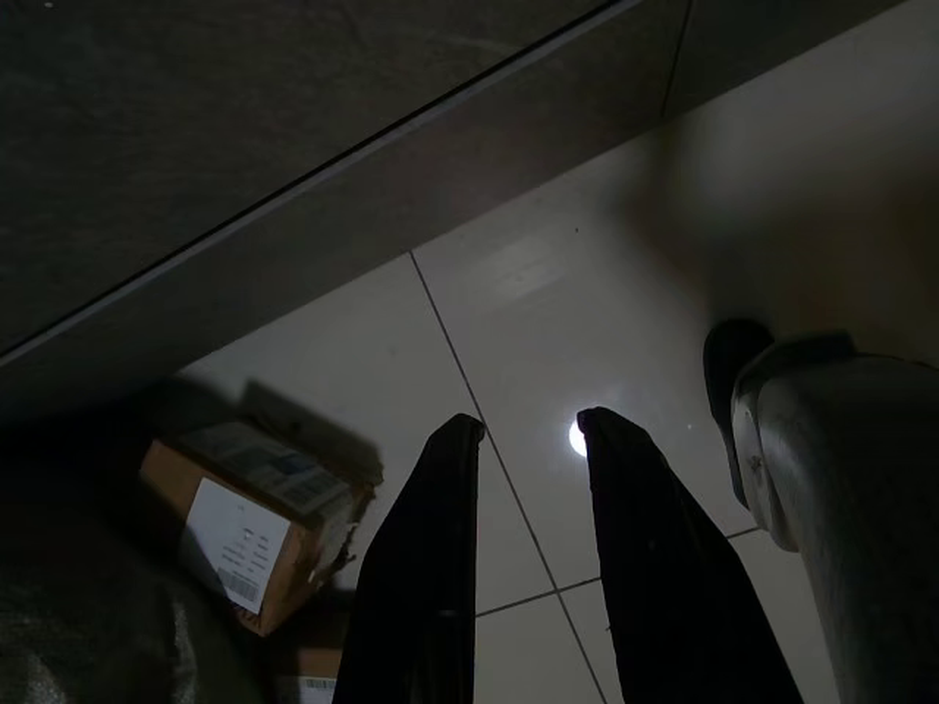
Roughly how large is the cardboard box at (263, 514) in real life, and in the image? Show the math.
Actual size ~ 22.4 cm
Edges: (181, 435), (328, 577)
Size in pixels = sqrt((328 - 181)**2 + (577 - 435)**2) = 204 px
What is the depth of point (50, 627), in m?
0.44
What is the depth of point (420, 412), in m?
0.72
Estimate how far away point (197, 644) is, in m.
0.54
